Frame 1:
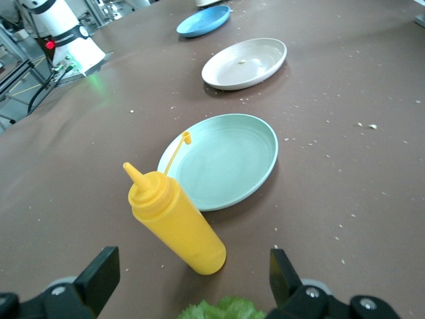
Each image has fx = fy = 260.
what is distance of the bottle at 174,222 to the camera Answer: 9.0in.
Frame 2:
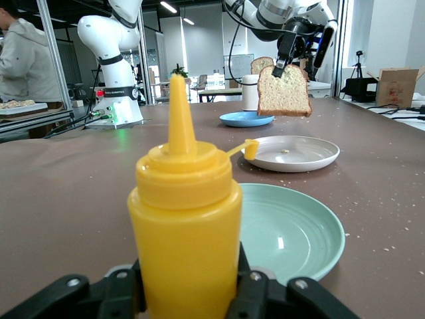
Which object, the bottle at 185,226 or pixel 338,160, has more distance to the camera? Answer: Pixel 338,160.
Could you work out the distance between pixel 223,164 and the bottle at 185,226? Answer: 1.0in.
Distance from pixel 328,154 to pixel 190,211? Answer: 19.3in.
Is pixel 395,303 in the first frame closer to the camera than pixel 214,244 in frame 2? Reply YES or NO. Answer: NO.
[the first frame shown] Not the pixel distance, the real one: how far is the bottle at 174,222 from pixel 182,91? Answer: 18.6in.
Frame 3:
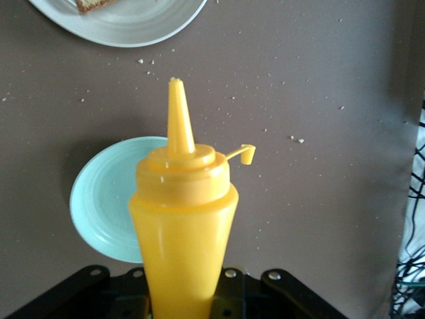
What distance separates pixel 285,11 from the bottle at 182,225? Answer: 12.3in.
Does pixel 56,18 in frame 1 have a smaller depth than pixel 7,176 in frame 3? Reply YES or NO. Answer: NO.
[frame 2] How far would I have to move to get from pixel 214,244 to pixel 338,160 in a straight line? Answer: 19.8in.
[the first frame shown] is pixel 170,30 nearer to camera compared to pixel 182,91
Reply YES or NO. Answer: NO.
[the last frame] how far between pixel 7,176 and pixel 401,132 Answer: 23.1in.
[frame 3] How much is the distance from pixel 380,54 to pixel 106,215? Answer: 17.7in.
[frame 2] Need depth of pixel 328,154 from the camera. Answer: 20.3in.
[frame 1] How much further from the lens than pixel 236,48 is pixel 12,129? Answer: 9.0in.
